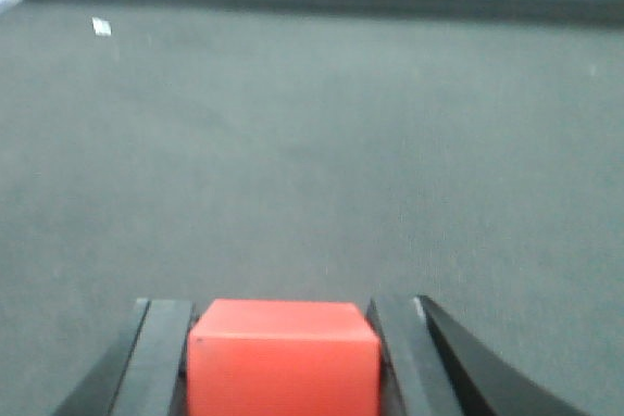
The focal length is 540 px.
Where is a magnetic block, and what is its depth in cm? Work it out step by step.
Location: (283, 385)
Opposite edges: (187, 382), (379, 382)
Size in the image = 379 - 187 = 192 px
True size: about 3.4 cm
Depth = focal length * true size / size in the image = 540 * 3.4 / 192 = 9.6 cm
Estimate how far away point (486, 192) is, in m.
0.577
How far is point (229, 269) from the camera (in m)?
0.503
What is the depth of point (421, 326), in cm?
10.1
